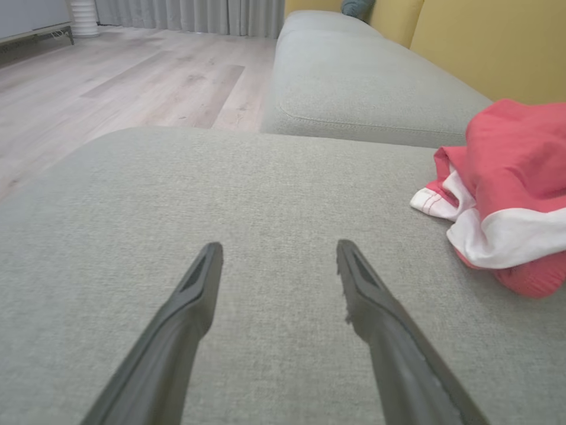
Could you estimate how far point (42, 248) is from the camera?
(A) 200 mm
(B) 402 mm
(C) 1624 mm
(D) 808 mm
(A)
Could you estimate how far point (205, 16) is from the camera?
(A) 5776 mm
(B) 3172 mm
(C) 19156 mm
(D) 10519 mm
(B)
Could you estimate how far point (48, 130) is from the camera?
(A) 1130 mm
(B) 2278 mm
(A)
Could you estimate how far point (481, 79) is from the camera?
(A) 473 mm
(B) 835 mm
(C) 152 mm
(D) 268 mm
(B)
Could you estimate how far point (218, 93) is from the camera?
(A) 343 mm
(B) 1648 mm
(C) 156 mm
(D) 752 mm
(B)
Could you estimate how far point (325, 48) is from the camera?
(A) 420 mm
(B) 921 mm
(B)
